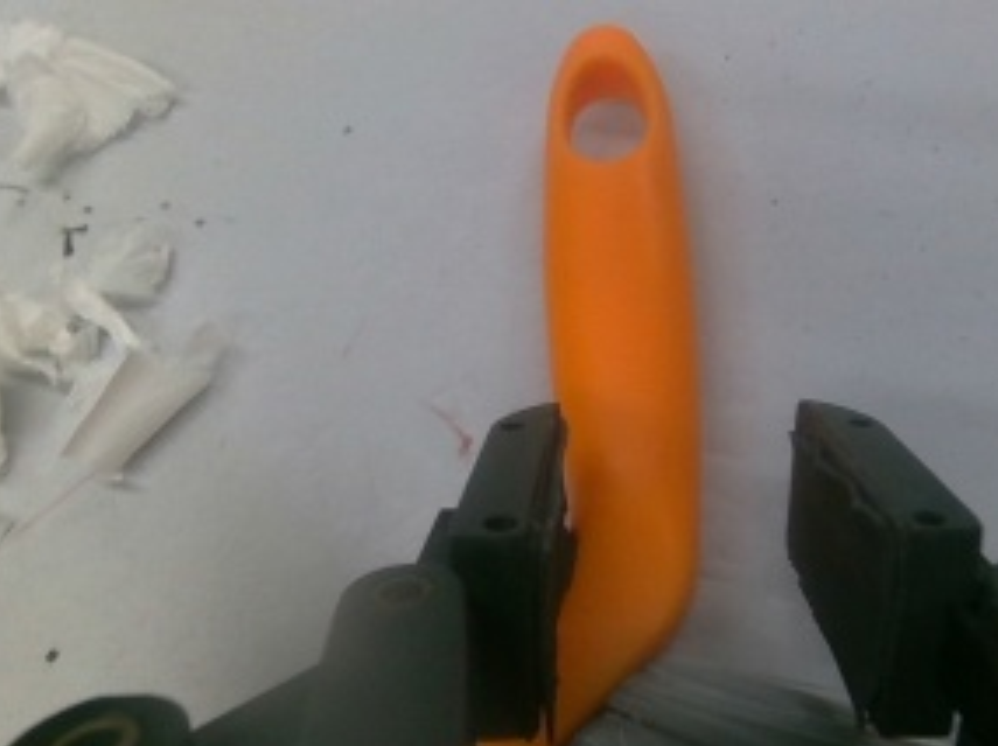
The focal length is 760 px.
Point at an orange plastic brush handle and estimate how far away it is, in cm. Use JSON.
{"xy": [621, 295], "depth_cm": 10.3}
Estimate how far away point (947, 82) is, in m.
0.149
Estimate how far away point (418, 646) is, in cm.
6.1
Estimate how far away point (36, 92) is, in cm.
17.8
